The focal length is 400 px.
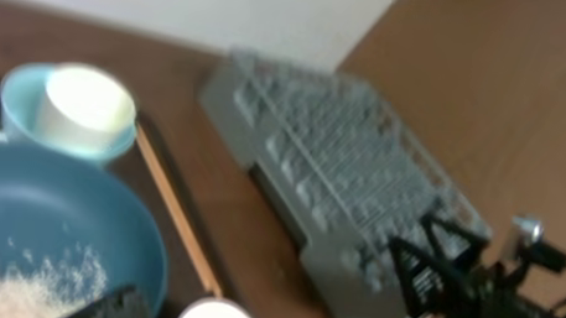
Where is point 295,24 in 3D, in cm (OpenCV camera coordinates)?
(2.9, -29.6, 88.8)

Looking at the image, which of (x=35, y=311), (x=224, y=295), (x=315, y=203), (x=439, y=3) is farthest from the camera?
(x=439, y=3)

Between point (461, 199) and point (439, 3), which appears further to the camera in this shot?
point (439, 3)

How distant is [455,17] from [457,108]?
0.219 m

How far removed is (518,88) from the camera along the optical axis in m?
0.841

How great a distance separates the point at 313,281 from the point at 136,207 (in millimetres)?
262

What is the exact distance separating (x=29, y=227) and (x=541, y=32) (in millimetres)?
955

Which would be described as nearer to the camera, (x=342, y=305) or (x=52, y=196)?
(x=52, y=196)

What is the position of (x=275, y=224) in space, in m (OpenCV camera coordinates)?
(-0.009, 0.092, 0.567)

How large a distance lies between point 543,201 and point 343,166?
44.2 cm

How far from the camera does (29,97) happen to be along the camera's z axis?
1.299 feet

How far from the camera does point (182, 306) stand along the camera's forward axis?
0.390 m

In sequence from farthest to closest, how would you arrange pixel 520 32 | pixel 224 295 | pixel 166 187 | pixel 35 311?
1. pixel 520 32
2. pixel 166 187
3. pixel 224 295
4. pixel 35 311

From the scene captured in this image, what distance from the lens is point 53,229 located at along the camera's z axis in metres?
0.363

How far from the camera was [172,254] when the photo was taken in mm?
424

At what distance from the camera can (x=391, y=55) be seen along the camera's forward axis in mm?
1032

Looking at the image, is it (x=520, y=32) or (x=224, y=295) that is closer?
(x=224, y=295)

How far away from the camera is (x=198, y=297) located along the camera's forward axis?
407 mm

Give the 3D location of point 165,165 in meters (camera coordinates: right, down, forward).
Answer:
(-0.142, 0.008, 0.505)

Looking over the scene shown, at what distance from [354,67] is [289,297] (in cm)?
76.5

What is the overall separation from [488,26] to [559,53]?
0.163 meters

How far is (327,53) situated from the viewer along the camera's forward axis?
1.051 metres

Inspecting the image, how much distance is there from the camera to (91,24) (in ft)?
2.041
